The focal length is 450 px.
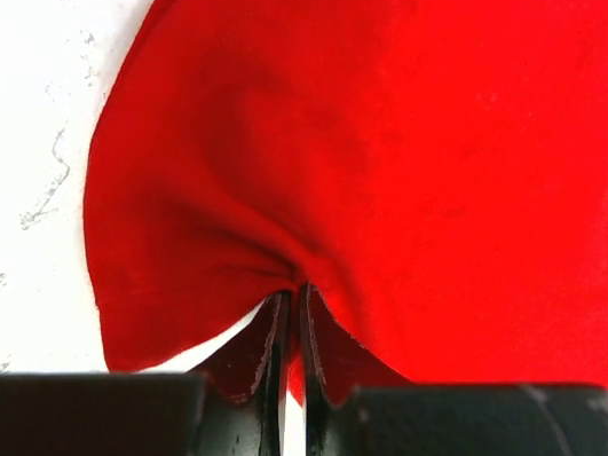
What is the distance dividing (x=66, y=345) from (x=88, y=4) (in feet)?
0.312

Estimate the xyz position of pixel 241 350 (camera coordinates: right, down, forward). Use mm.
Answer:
(-13, 25, 90)

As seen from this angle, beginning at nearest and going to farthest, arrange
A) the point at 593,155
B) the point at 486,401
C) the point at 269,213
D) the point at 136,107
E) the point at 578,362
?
the point at 486,401
the point at 136,107
the point at 269,213
the point at 593,155
the point at 578,362

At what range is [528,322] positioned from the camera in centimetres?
19.2

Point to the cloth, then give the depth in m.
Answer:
[383, 148], 0.143 m

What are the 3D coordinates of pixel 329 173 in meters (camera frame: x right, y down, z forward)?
(0.008, -0.017, 0.139)

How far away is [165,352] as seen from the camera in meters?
0.142

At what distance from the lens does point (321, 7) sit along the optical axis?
0.398 feet

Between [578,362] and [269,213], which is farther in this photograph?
[578,362]

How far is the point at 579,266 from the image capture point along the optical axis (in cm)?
18.8

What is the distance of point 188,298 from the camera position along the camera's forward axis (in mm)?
139

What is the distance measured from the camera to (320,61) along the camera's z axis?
127mm

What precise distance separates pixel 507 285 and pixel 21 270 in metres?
0.171

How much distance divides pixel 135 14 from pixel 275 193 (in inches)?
2.30

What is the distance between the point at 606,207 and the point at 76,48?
0.636ft

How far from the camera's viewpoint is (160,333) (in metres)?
0.140

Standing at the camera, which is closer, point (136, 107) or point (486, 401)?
point (486, 401)

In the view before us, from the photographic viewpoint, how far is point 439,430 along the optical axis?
31 millimetres
